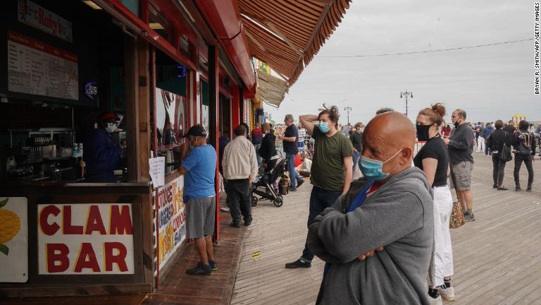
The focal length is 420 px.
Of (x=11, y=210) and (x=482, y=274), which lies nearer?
(x=11, y=210)

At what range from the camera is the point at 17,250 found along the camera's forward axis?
153 inches

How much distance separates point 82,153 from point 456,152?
22.0ft

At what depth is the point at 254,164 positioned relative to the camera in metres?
6.76

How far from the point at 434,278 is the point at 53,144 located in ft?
19.8

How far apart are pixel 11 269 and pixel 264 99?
19710mm

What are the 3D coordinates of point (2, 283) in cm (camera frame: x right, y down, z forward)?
(-251, 122, 390)

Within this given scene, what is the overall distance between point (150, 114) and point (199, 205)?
1102 millimetres

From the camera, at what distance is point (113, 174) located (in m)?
4.98

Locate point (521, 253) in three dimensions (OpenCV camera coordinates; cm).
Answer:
(338, 135, 559)

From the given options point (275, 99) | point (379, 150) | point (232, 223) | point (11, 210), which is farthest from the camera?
point (275, 99)

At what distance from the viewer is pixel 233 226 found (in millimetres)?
6980

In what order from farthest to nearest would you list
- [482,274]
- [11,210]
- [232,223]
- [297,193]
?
[297,193] > [232,223] > [482,274] > [11,210]

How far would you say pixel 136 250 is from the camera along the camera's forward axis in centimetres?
396

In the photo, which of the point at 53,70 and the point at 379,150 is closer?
the point at 379,150

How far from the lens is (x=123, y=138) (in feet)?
25.7

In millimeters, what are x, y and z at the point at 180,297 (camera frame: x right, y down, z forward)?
(-877, 1414, 4062)

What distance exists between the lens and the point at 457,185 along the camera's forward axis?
24.3ft

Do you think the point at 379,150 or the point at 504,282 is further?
the point at 504,282

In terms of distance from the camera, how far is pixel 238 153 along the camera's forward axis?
6.55m

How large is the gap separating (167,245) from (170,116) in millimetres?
1605

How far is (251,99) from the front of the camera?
17188 mm

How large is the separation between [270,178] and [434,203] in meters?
5.18
